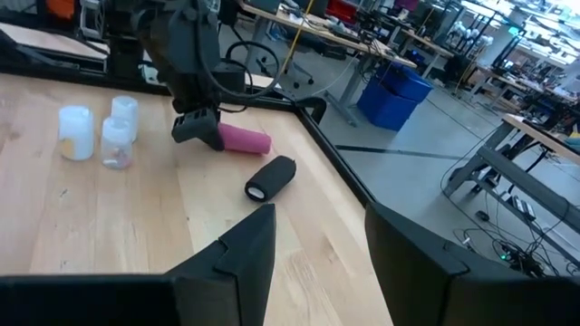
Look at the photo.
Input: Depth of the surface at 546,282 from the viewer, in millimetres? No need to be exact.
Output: 38 millimetres
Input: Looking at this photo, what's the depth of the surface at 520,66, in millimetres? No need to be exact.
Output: 4593 millimetres
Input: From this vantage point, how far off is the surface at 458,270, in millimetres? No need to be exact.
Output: 59 millimetres
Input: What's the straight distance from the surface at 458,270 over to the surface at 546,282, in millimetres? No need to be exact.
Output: 22 millimetres
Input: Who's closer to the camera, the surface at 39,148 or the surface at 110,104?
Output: The surface at 39,148
